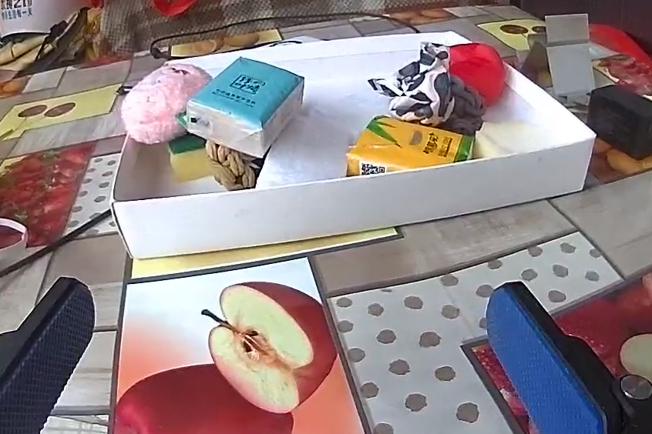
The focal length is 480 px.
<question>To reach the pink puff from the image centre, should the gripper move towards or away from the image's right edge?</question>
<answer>away from</answer>
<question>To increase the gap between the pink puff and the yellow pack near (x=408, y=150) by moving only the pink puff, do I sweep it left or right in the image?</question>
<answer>left</answer>
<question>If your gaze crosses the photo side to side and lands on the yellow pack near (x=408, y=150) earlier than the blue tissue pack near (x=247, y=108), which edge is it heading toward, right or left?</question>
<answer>left</answer>
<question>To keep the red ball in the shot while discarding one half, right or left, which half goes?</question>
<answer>left</answer>
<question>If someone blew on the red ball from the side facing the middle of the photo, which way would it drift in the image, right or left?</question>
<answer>right</answer>
